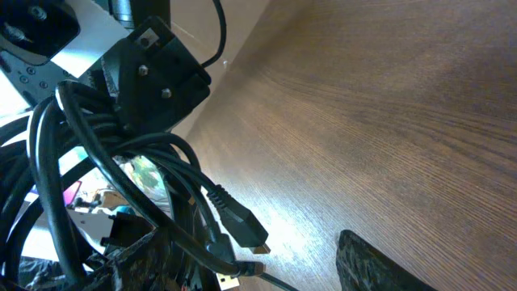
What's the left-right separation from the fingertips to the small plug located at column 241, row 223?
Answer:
left by 0.9 centimetres
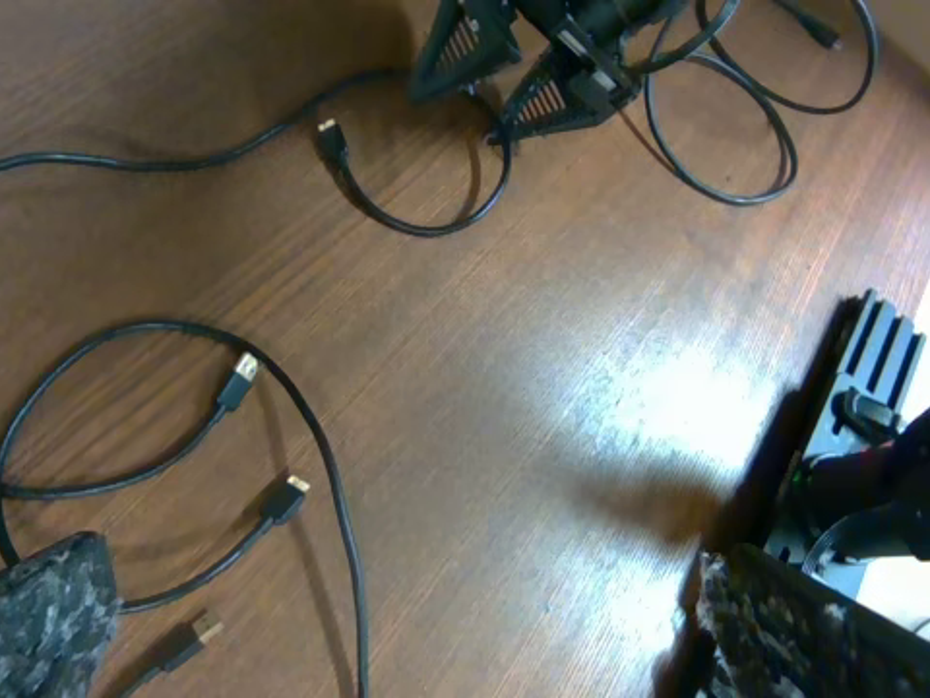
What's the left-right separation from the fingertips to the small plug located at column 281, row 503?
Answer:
left by 7.8 centimetres
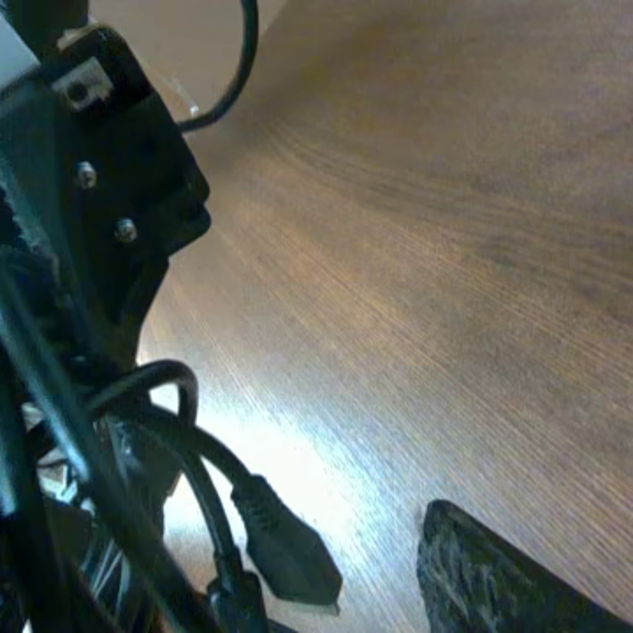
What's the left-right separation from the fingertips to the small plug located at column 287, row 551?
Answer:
right by 1.4 centimetres
